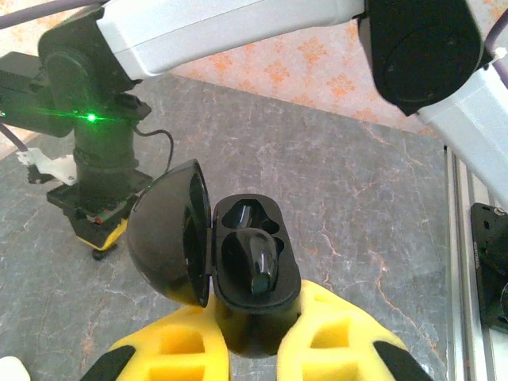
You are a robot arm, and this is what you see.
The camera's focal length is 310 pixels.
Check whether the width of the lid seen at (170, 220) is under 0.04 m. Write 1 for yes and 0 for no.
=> 1
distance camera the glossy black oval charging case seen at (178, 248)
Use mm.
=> 59
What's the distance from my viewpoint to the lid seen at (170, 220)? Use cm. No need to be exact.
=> 6
